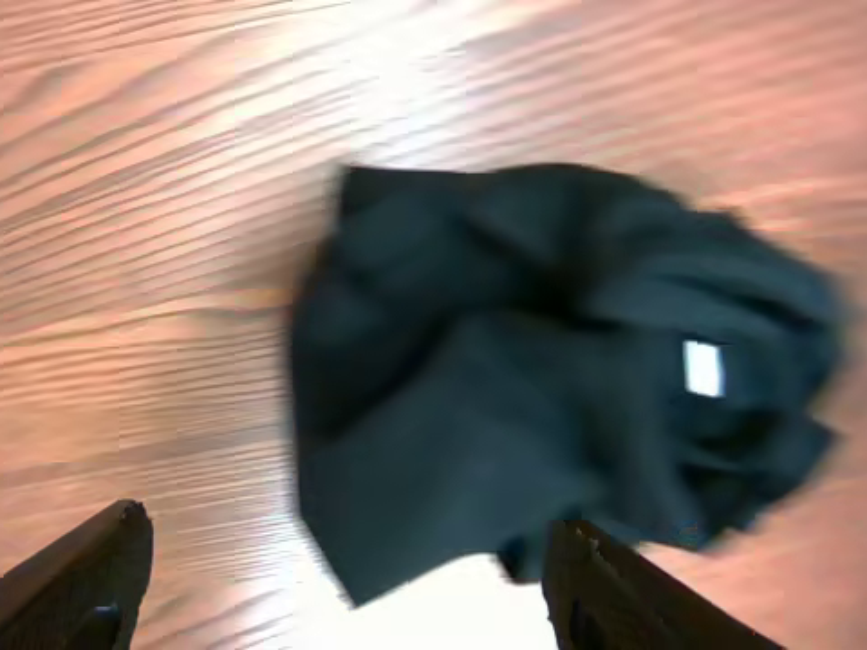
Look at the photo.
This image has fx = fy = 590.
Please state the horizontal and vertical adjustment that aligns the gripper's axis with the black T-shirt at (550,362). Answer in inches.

Right by 3.2 in / down by 1.8 in.

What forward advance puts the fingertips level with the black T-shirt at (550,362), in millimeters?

136 mm.

